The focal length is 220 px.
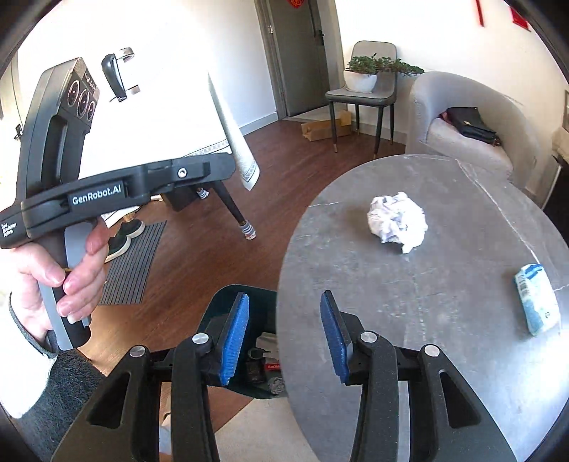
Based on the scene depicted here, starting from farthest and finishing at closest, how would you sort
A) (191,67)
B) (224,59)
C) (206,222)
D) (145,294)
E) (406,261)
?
(224,59), (206,222), (145,294), (191,67), (406,261)

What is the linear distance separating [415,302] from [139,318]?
99.5 centimetres

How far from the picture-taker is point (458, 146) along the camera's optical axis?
67.2cm

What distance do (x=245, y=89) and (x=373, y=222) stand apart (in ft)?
7.106

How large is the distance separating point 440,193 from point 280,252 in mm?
701

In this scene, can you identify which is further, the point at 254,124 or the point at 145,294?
the point at 254,124

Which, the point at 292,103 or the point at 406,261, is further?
the point at 292,103

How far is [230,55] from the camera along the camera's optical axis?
4.647 ft

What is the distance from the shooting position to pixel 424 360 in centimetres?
5.7

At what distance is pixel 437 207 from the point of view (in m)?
0.215

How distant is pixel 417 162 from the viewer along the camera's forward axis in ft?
0.941

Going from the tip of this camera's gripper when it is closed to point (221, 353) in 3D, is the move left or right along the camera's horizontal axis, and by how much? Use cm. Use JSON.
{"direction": "left", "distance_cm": 2.5}

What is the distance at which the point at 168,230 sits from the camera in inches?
44.38

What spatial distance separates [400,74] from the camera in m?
1.004

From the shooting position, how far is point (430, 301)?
0.478 feet

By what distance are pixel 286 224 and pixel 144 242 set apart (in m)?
0.840

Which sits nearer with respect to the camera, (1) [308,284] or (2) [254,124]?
(1) [308,284]

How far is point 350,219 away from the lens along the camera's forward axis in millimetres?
224

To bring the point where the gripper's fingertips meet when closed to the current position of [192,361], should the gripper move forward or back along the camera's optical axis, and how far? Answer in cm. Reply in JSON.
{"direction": "back", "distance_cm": 6.7}

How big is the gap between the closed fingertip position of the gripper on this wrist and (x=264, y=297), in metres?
0.360

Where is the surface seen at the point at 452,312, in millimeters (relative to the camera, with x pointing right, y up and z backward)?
(140, -61, -133)

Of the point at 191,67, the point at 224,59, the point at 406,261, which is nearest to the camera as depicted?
the point at 406,261

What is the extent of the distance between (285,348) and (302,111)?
265.6cm

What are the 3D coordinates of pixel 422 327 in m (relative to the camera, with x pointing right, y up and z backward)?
(0.107, -0.067, -0.134)

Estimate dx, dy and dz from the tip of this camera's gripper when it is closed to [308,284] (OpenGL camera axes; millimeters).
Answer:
(19, -1, -51)

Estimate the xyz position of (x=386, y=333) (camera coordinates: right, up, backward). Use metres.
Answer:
(0.076, -0.070, -0.138)

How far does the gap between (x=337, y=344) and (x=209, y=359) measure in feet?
0.163
